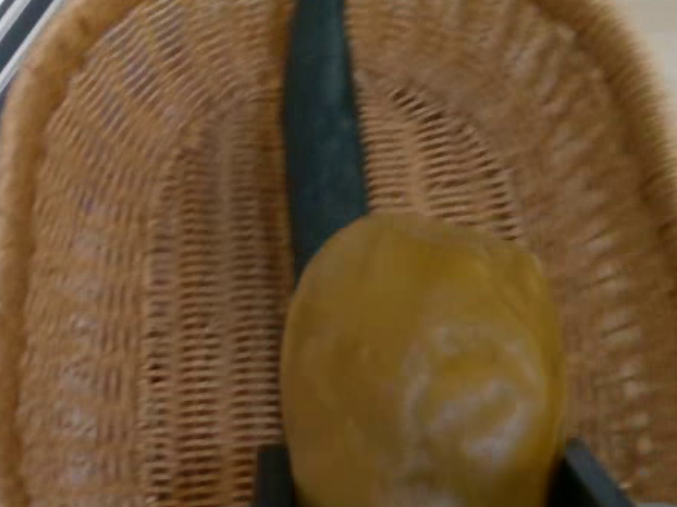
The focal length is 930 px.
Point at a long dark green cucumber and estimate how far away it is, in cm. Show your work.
Location: (323, 127)
Edge pixels: (283, 121), (358, 114)
Span in pixels = sqrt((358 - 283)^2 + (121 - 114)^2) = 75 px
True span ≈ 3.2 cm
Depth = focal length * true span / span in pixels = 930 * 3.2 / 75 = 39.7 cm
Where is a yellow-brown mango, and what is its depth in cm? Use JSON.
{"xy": [426, 435], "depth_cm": 14.8}
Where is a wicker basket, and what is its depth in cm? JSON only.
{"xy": [105, 341], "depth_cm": 40.2}
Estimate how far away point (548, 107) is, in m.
0.420
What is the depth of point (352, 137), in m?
0.387
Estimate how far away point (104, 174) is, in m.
0.435
